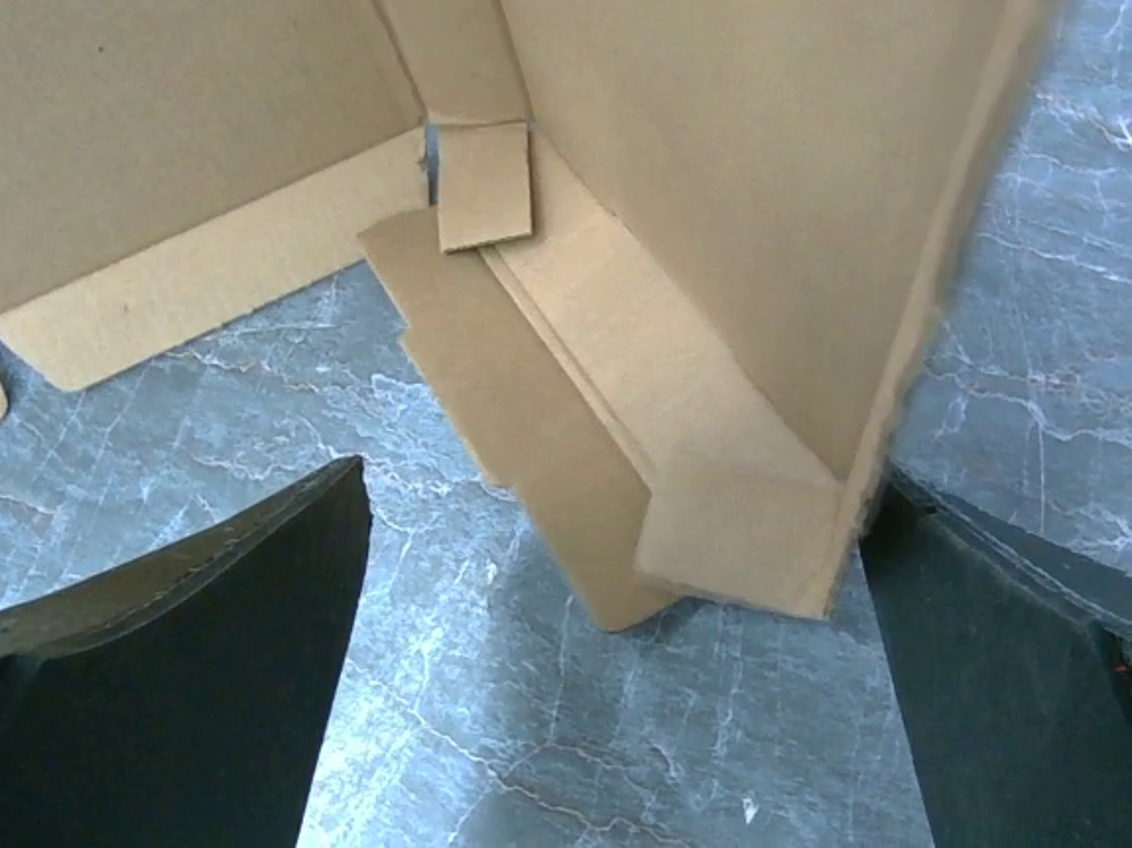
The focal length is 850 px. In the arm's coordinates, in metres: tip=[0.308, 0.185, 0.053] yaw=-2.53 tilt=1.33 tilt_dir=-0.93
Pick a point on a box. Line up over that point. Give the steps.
Box: pixel (123, 91)
Spot straight below the gripper: (632, 535)
Error right in the image ≈ -0.108 m
Error up in the image ≈ 0.089 m
Image right, in the arm's axes = (cos(yaw), sin(yaw)) = (cos(-2.53), sin(-2.53)) = (-0.819, -0.574)
Image up, in the arm's axes = (-sin(yaw), cos(yaw)) = (0.574, -0.819)
Move = error right × image right + error up × image up = -0.108 × (-0.819, -0.574) + 0.089 × (0.574, -0.819) = (0.140, -0.011) m
Target = tip + move = (0.308, 0.185) + (0.140, -0.011) = (0.448, 0.174) m
Length of the move = √(0.140² + (-0.011)²) = 0.140 m
Lined up before moving (within 0.02 m)? 0.140 ≥ 0.02, so no
